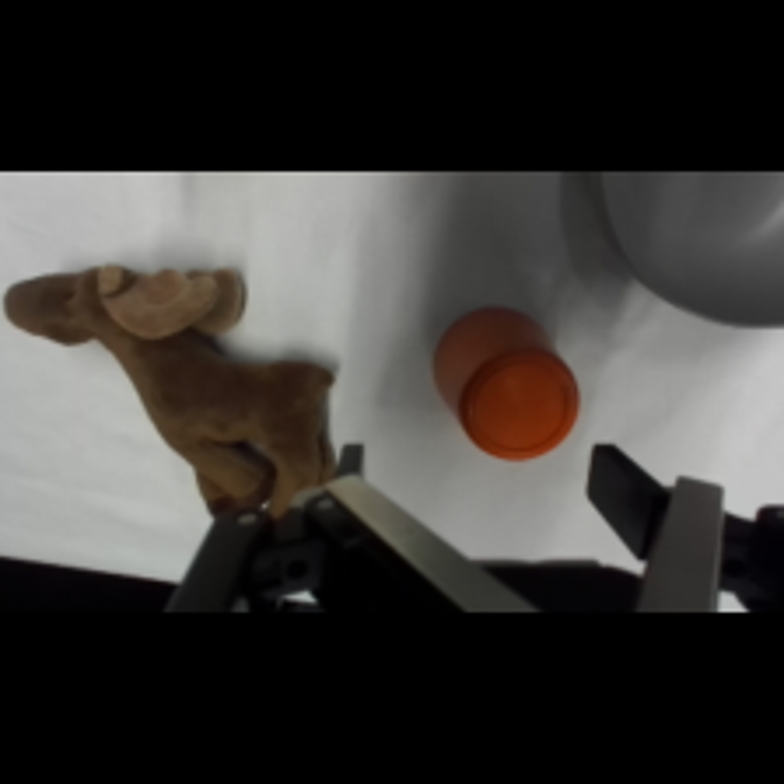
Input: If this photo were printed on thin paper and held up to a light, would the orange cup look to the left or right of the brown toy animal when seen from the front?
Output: Right
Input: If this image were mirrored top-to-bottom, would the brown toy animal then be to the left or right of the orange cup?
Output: Left
